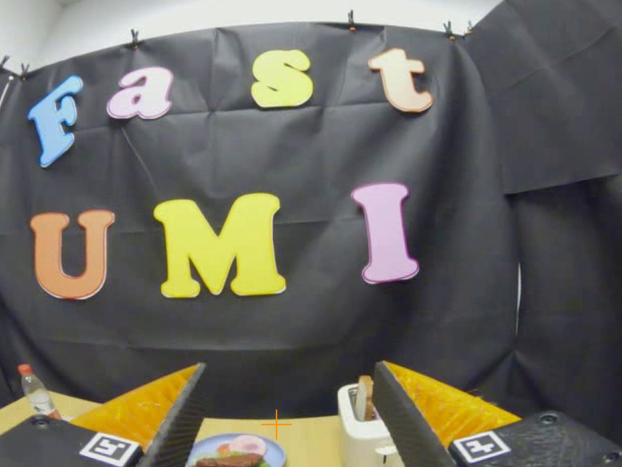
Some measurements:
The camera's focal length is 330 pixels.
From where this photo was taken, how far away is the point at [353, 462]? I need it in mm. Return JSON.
{"answer_mm": 402}

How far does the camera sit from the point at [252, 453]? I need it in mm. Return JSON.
{"answer_mm": 515}

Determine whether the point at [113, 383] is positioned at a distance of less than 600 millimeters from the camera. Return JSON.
{"answer": false}

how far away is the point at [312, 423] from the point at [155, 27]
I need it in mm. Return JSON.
{"answer_mm": 1578}

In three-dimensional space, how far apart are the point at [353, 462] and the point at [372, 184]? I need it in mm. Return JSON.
{"answer_mm": 771}

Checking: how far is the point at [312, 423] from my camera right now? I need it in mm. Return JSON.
{"answer_mm": 661}

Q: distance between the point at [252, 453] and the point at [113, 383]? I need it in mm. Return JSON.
{"answer_mm": 512}

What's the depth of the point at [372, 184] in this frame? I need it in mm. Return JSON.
{"answer_mm": 892}

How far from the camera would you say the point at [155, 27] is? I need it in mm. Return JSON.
{"answer_mm": 908}

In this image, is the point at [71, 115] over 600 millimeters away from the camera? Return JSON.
{"answer": true}

